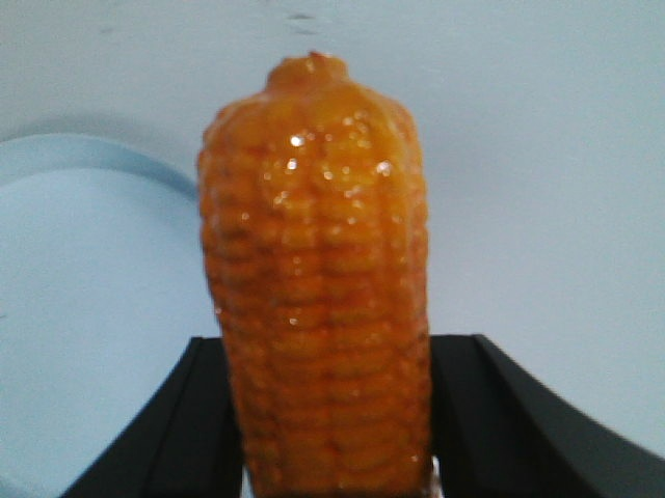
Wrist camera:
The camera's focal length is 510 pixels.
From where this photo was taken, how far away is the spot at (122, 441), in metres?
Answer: 0.080
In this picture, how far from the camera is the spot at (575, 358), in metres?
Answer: 0.230
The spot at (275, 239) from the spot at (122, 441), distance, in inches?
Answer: 1.6
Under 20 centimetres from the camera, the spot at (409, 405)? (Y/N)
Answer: Y
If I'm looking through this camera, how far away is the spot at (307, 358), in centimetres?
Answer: 8.0
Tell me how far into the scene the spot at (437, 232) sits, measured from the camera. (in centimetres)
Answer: 23.2
